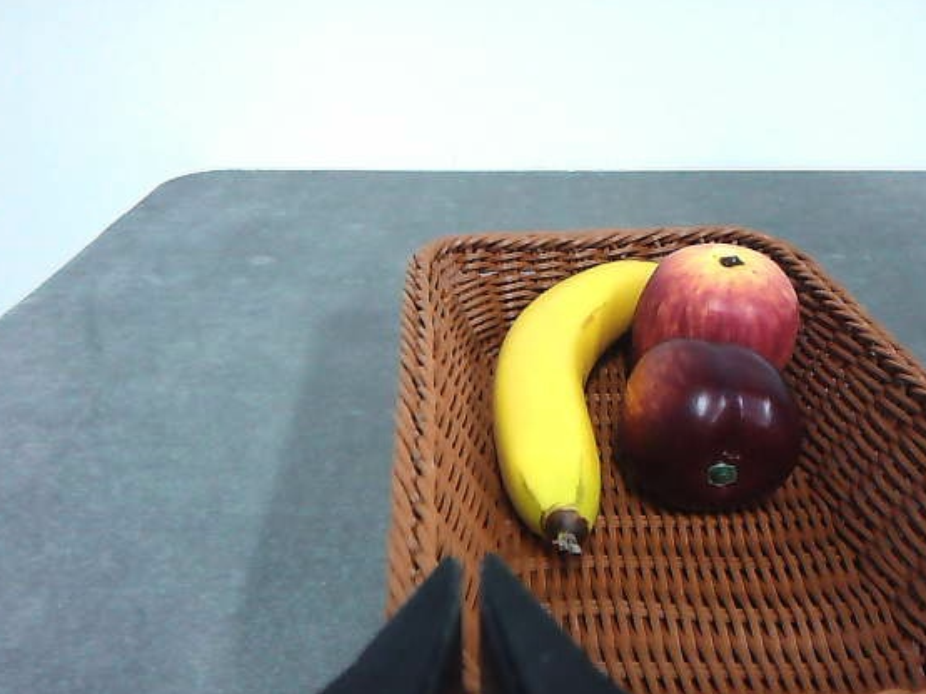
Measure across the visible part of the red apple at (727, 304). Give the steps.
Actual size ≈ 6.6 cm
Edges: (639, 299), (797, 308)
Size in the image = sqrt((797 - 639)^2 + (308 - 299)^2) = 158 px
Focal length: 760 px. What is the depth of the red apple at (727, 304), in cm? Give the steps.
Depth = focal length * actual size / size in the image = 760 * 6.6 / 158 = 31.7 cm
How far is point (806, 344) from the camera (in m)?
0.341
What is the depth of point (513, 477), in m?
0.264
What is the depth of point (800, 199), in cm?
64.9
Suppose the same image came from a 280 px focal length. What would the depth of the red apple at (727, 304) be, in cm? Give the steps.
Depth = focal length * actual size / size in the image = 280 * 6.6 / 158 = 11.7 cm
